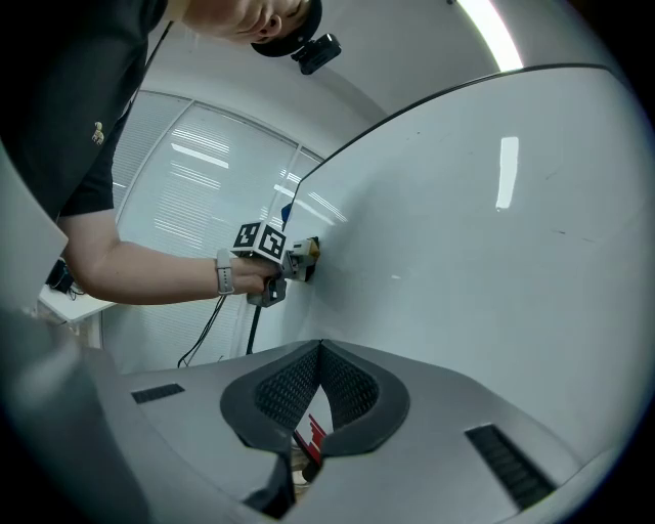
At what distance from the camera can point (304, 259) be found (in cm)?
40.6

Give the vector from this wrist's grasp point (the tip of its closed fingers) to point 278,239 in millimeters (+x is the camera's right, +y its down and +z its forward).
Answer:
(-97, -96, 208)

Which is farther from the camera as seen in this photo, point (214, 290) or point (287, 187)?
point (287, 187)

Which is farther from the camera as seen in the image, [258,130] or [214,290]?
[258,130]

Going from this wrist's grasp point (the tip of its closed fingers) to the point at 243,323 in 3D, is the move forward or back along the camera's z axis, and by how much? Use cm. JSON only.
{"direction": "forward", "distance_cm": 90.2}

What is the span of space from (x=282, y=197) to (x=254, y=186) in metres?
0.236

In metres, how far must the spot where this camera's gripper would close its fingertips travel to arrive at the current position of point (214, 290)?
0.239

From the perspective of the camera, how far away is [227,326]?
3.139ft

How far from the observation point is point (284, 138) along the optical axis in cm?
111.3

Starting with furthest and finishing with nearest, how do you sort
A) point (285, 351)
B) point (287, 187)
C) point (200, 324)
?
point (287, 187) → point (200, 324) → point (285, 351)

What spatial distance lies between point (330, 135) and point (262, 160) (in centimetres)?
79.4

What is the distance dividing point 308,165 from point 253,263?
1.296 meters

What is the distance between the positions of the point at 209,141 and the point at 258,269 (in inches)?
51.02

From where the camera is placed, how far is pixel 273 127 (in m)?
1.043

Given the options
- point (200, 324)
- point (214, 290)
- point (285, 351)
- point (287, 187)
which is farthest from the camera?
point (287, 187)

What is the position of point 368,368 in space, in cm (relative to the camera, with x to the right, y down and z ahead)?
(1.9, 5.0, 6.2)

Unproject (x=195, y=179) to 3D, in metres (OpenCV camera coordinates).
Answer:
(-0.923, -0.565, 0.810)

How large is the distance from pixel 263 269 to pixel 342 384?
26.7cm

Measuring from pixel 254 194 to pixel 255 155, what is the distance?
0.339m

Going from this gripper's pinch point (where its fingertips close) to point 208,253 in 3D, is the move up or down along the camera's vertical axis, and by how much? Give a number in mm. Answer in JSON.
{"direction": "up", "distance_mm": 102}

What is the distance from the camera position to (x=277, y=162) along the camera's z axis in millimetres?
1113

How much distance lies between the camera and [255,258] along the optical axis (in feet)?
0.946

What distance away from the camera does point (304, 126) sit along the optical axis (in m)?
1.207

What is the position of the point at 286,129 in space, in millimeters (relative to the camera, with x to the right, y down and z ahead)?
(-378, -1176, 1118)

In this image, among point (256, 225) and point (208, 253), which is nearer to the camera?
point (256, 225)

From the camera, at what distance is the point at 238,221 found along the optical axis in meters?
1.001

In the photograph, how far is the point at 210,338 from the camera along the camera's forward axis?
2.901 ft
